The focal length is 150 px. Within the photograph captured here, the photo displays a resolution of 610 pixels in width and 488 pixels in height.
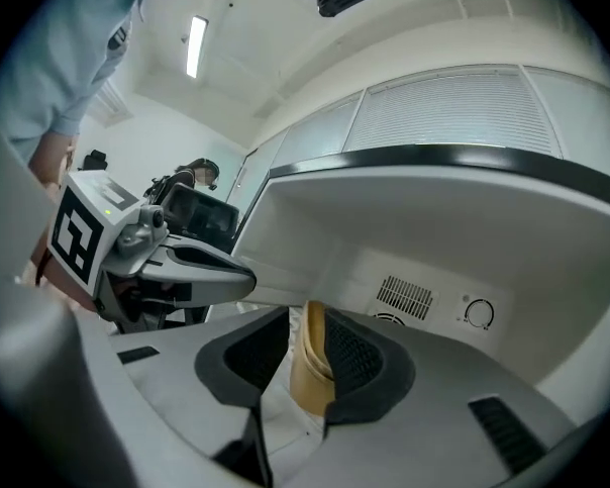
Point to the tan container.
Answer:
(311, 374)

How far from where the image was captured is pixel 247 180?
238.0 centimetres

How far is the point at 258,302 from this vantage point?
0.854 feet

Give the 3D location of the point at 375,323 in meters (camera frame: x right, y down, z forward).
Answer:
(0.041, 0.048, 0.080)

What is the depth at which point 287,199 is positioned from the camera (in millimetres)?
225

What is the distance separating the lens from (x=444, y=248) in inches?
5.30

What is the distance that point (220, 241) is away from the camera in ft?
2.163

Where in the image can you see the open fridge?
(437, 249)

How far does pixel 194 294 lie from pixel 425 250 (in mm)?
260

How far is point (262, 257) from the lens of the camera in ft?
0.790

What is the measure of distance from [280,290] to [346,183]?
9.05 inches

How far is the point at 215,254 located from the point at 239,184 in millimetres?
3122

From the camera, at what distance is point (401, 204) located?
0.361 feet

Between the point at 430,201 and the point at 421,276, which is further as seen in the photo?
the point at 421,276

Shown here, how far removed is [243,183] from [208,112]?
215.6cm

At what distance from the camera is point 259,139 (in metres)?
2.726

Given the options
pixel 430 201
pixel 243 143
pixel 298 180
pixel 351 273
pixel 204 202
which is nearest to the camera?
pixel 430 201

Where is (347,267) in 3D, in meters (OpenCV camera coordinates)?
(0.089, 0.049, 0.310)

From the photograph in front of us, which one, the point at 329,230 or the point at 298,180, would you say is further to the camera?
the point at 329,230
